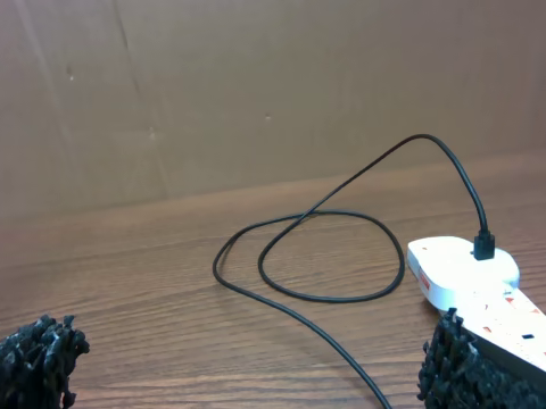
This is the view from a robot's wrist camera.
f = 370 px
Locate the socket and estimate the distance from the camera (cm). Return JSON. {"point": [472, 278], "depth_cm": 29.2}
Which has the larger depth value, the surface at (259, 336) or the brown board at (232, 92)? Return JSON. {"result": "brown board at (232, 92)"}
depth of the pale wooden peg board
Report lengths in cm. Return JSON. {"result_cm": null}
